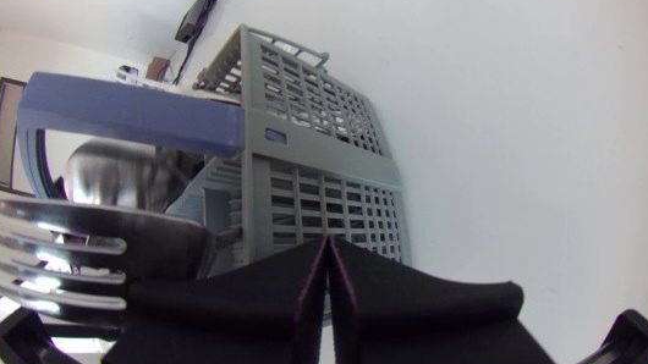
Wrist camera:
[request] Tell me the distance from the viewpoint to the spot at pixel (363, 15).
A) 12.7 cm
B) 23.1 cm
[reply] B) 23.1 cm
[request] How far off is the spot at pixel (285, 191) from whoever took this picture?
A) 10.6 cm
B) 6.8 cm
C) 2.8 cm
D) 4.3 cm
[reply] A) 10.6 cm
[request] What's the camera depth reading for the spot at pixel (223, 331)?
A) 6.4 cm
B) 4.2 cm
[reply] B) 4.2 cm
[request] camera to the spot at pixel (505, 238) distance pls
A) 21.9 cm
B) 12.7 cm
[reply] B) 12.7 cm
